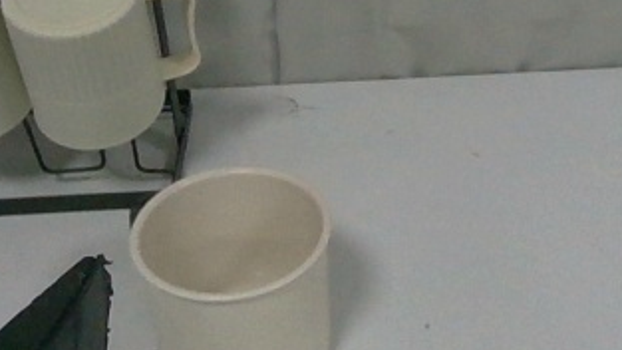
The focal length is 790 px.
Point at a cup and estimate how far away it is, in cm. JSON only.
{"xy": [227, 247], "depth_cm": 44.4}
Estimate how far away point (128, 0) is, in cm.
43.5
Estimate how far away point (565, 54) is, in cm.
66.1
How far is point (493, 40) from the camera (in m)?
0.65
